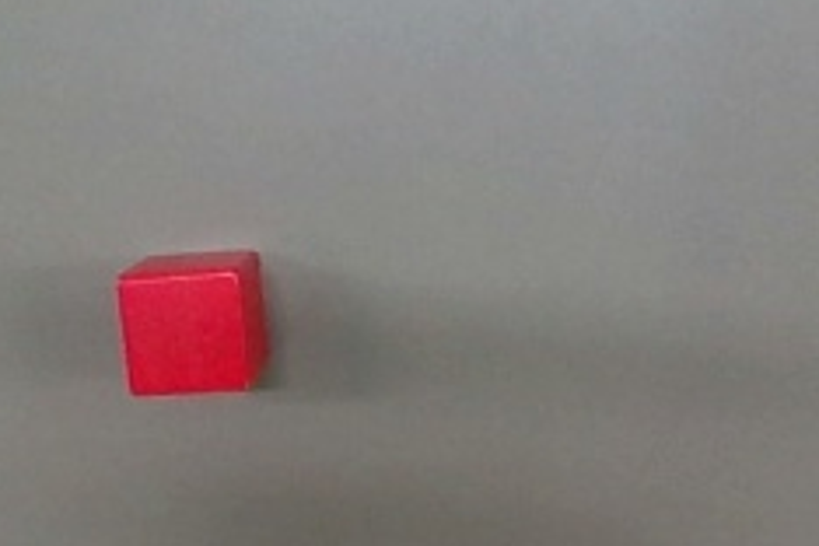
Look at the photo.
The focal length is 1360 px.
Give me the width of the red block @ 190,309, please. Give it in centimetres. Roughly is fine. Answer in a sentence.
The red block @ 190,309 is roughly 6 centimeters across.

